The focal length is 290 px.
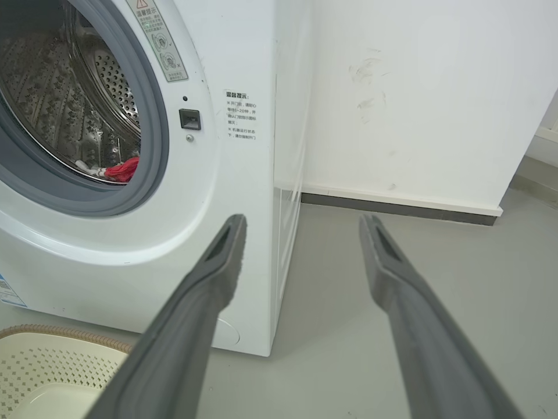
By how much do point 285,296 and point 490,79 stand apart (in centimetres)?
80.5

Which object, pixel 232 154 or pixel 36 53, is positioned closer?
pixel 232 154

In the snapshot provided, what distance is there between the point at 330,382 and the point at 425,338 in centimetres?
57.9

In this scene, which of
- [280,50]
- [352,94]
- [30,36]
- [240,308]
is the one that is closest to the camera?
[280,50]

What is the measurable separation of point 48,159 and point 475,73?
3.280ft

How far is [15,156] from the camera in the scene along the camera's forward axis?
0.456 m

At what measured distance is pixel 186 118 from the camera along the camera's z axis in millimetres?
327

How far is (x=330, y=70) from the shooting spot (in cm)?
80.5

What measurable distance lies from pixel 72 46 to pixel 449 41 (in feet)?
3.076

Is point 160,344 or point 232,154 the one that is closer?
point 160,344

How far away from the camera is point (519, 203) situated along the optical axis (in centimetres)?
107.8

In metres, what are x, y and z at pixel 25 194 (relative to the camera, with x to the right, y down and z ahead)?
(-0.388, -0.024, 0.449)

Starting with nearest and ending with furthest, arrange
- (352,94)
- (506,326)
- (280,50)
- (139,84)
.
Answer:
(280,50)
(139,84)
(506,326)
(352,94)

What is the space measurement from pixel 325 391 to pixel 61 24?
3.142ft

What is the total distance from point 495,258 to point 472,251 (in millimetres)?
66

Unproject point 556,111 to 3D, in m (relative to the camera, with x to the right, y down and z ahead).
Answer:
(1.119, -0.396, 1.041)

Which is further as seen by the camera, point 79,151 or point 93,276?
point 79,151

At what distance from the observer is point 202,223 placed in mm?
385

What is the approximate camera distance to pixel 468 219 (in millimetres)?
960

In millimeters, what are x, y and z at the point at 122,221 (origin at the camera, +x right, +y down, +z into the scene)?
(-235, 18, 444)

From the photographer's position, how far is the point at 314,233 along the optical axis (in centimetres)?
92.0

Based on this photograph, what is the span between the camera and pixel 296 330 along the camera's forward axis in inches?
25.22

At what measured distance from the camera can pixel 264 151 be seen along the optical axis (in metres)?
0.310
